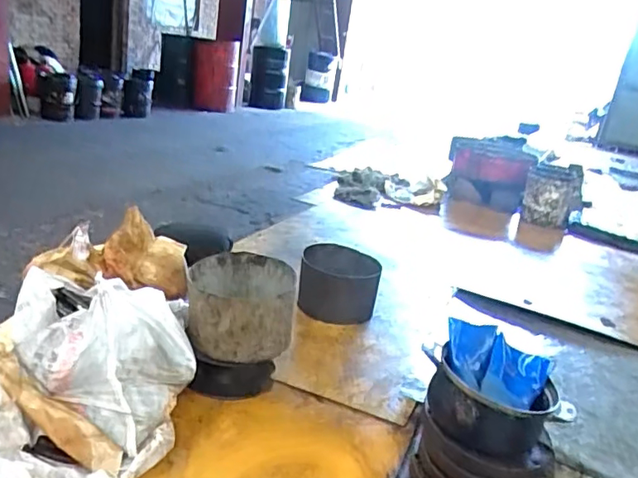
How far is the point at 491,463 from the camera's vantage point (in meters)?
1.04

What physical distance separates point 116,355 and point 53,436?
0.19m

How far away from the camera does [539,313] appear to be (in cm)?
206.9

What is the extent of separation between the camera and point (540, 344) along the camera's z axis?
1913mm

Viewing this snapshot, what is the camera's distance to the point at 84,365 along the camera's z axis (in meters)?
1.13

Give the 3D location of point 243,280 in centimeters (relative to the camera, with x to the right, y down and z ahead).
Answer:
(-20.3, 11.3, 149.8)

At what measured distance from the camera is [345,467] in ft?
3.96

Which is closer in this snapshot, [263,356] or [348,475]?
[348,475]

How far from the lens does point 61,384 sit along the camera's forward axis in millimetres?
1096

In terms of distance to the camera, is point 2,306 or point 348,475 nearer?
point 348,475

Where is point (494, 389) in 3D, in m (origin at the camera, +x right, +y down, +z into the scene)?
(0.343, 0.296, 1.105)

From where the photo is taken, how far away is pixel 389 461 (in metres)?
1.24

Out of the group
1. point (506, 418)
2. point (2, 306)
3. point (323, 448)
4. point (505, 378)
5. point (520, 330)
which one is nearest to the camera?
point (506, 418)

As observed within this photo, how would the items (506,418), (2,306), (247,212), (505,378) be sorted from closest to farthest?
(506,418)
(505,378)
(2,306)
(247,212)

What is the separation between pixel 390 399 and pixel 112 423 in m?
0.69

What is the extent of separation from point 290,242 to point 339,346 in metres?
0.89

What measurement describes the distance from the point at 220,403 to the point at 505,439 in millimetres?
663

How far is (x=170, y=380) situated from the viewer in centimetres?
124.2

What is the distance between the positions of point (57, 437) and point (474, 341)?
2.807 ft

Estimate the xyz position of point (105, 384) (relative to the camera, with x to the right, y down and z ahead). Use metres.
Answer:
(-0.443, 0.302, 1.143)

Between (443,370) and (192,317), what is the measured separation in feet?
2.03

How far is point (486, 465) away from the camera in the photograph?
1.04m

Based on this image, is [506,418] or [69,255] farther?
[69,255]
